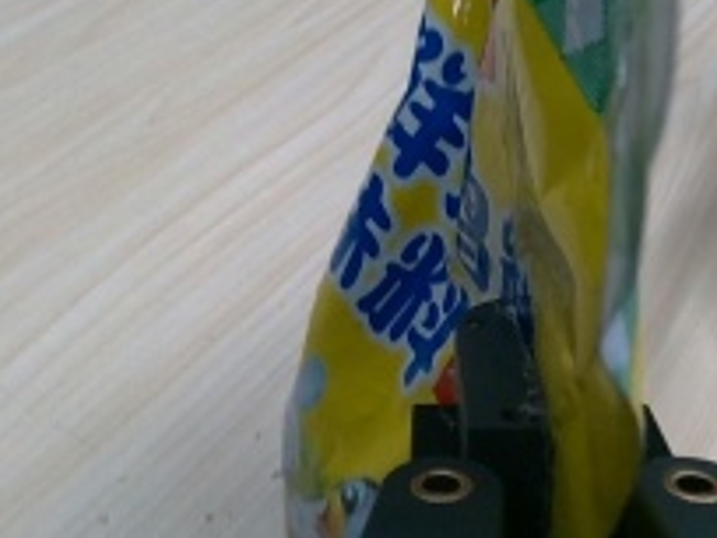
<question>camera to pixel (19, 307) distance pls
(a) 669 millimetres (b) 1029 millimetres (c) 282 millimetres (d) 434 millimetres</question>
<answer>c</answer>
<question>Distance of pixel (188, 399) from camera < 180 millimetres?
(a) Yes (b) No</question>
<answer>b</answer>
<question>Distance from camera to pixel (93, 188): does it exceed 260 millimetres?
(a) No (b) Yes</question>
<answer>b</answer>
